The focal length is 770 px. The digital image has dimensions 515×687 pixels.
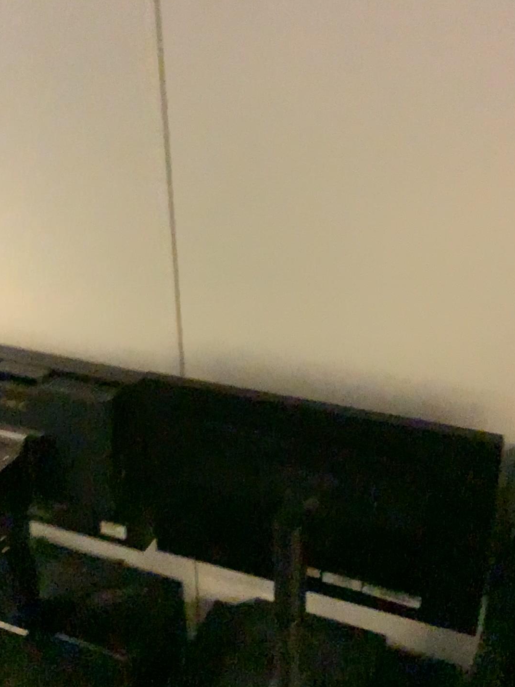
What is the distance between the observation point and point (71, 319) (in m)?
1.37

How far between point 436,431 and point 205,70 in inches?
24.1

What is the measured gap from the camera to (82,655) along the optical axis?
145 centimetres

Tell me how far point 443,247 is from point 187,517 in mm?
633

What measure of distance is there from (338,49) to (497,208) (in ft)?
0.95

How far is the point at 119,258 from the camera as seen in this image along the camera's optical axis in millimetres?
1263

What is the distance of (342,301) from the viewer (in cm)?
114

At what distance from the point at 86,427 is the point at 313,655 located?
0.53 metres

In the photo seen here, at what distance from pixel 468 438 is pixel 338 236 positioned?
35 centimetres

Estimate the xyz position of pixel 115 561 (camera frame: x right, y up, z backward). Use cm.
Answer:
(-29, -44, -155)

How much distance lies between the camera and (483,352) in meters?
1.08

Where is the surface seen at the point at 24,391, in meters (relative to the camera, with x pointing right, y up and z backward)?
(-0.40, -0.08, -1.32)

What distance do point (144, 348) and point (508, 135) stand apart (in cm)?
68

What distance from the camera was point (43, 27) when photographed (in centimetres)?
113

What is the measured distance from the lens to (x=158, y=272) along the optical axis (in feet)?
4.06

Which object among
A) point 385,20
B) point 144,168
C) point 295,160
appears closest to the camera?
point 385,20

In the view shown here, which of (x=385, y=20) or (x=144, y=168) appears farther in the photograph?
(x=144, y=168)

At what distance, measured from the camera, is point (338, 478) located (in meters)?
1.13

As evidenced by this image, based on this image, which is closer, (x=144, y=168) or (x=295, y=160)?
(x=295, y=160)

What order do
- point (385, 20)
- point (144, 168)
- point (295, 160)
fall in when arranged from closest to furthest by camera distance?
point (385, 20)
point (295, 160)
point (144, 168)

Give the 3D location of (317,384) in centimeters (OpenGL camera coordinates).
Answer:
(9, -6, -122)

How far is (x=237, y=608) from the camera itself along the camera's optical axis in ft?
4.80
